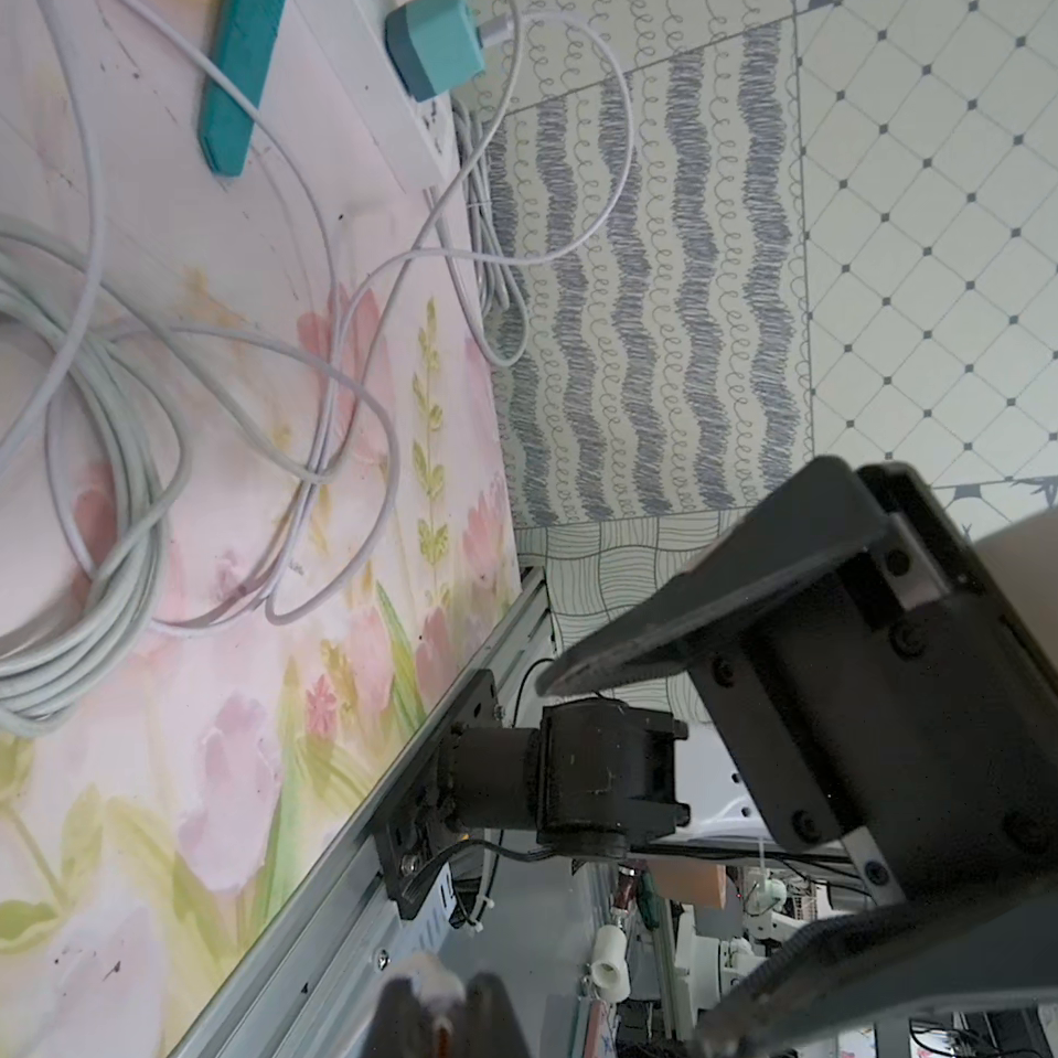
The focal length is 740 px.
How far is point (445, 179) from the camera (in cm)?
49.9
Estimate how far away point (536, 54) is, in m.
0.62
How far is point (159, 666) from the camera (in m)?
0.28
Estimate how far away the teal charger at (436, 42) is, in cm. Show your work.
Physical size: about 5.0 cm
Endpoints: (392, 63), (477, 23)
Size in pixels = sqrt((477 - 392)^2 + (63 - 23)^2) = 94 px
Depth = focal length * physical size / size in pixels = 740 * 5.0 / 94 = 39.4 cm
